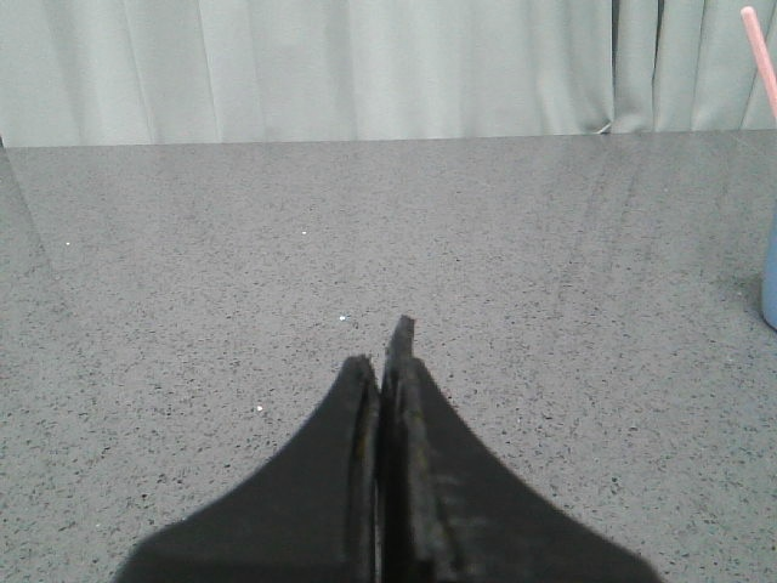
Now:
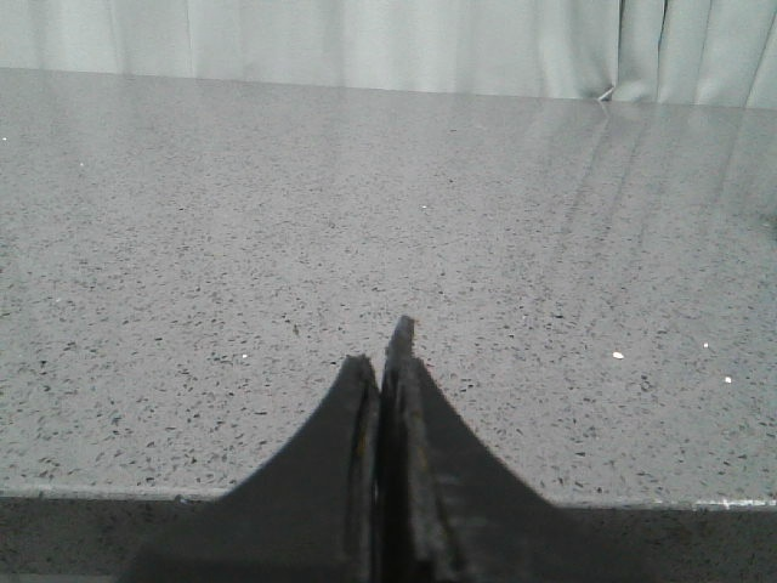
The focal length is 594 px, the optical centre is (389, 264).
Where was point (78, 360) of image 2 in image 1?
[168, 489]
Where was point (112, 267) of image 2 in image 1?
[180, 389]
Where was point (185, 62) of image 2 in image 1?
[211, 129]
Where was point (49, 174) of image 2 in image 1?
[112, 283]
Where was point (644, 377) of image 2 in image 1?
[614, 477]
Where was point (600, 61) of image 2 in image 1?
[597, 98]
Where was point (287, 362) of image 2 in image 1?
hidden
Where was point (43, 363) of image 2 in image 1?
[142, 495]
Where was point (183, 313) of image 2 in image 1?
[243, 435]
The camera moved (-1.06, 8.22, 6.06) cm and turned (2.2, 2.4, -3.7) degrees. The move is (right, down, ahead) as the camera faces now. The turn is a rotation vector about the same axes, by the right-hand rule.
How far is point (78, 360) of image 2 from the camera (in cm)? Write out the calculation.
In image 1: (168, 489)
Lens distortion: small
Without the rotation = (168, 489) rotated by (-2.2, -2.4, 3.7) degrees = (120, 504)
Shift in y = 504 - 360 = 144 px
Pixels from centre = 504 - 264 = 240 px
Depth = (focal length * move down - pixels from centre * move ahead) / shift = (594 * 8.22 - 240 * 6.06) / 144 = (4882.68 - 1454.4) / 144 = 3428.28 / 144 = 23.8 cm
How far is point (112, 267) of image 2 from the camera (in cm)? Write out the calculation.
In image 1: (180, 389)
Lens distortion: small
Without the rotation = (180, 389) rotated by (-2.2, -2.4, 3.7) degrees = (141, 400)
Shift in y = 400 - 267 = 133 px
Pixels from centre = 400 - 264 = 136 px
Depth = (focal length * move down - pixels from centre * move ahead) / shift = (594 * 8.22 - 136 * 6.06) / 133 = (4882.68 - 824.16) / 133 = 4058.52 / 133 = 30.5 cm
